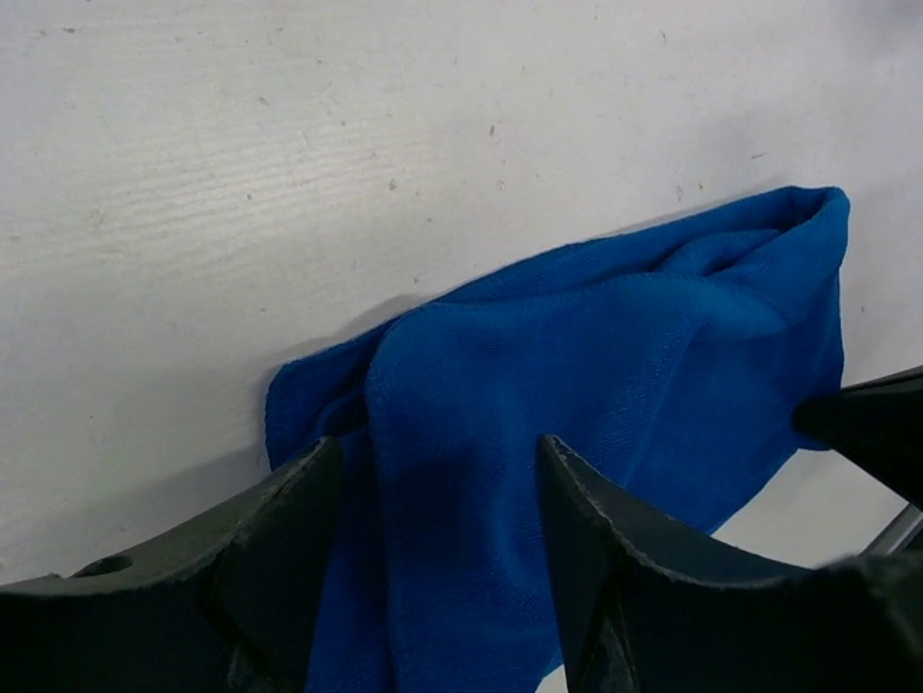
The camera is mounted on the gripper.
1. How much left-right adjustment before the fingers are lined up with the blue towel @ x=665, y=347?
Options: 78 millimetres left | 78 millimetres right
78 millimetres right
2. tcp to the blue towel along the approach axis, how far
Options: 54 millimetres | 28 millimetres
54 millimetres
